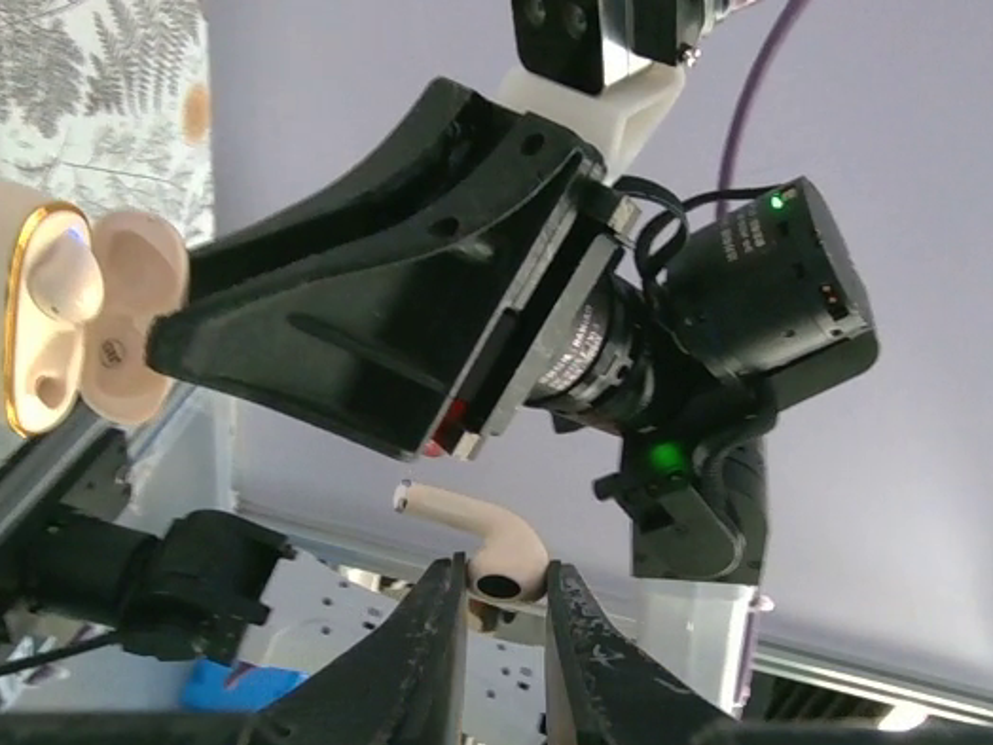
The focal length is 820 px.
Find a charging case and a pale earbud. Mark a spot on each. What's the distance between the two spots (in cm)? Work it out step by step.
Charging case: pixel (14, 361), depth ~ 16.9 cm
Pale earbud: pixel (63, 273), depth ~ 16.6 cm
Difference in the image plane ~ 2.1 cm
Depth difference = 16.9 - 16.6 = 0.3 cm
Distance = sqrt(difference in the image plane**2 + depth difference**2) = sqrt(2.1**2 + 0.3**2) = 2.1 cm
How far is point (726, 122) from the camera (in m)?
0.60
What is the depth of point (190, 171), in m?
0.59
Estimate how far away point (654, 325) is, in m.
0.30
